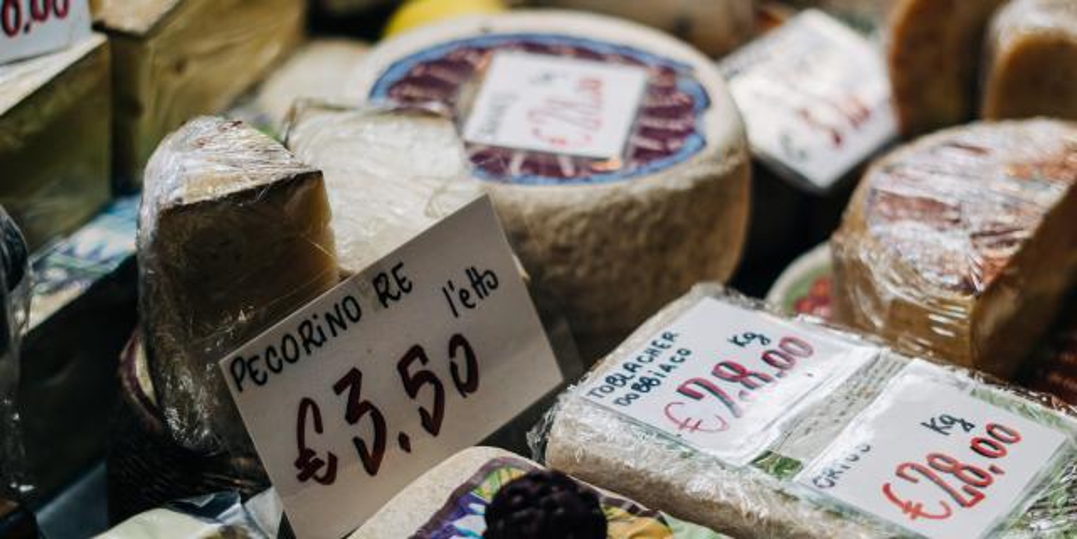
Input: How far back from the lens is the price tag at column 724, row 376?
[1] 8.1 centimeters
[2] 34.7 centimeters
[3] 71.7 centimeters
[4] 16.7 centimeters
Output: 3
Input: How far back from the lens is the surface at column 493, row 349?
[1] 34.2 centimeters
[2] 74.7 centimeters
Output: 2
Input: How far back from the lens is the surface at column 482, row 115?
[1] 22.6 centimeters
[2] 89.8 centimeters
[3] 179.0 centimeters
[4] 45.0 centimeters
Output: 2
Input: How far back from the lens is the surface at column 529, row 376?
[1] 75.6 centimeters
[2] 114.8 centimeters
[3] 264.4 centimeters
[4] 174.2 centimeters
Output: 1
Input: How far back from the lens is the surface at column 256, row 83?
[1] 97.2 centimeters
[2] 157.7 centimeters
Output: 1
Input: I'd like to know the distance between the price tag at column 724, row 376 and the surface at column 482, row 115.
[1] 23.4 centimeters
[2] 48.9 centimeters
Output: 1
